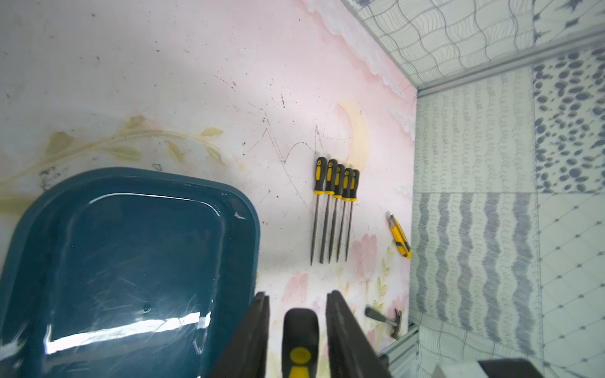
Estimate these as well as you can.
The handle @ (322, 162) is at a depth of 371 millimeters.
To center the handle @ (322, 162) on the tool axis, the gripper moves 43 millimeters right and 47 millimeters down.
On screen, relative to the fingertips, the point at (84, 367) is lower.
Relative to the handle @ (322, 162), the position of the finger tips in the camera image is lower.
